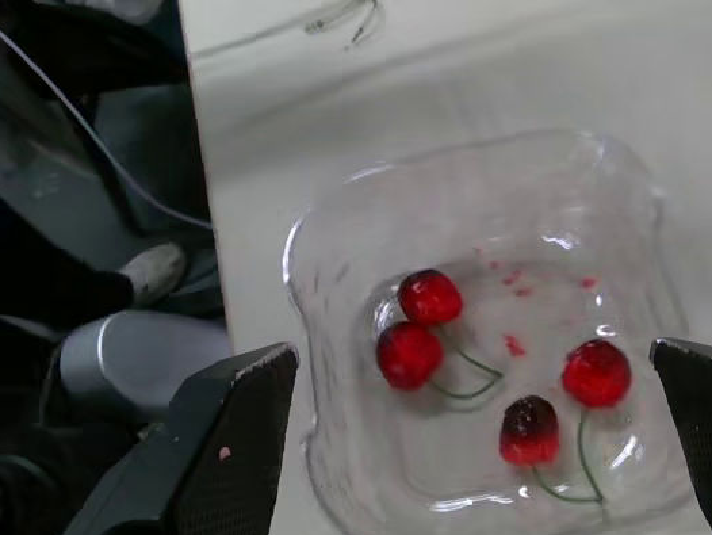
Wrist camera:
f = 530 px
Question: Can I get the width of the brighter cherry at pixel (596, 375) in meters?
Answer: It's about 0.03 m across.

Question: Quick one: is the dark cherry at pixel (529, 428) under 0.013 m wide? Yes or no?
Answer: No.

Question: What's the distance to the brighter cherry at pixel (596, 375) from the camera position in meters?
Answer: About 0.23 m.

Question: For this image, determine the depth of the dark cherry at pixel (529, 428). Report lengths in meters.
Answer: Somewhere near 0.22 m.

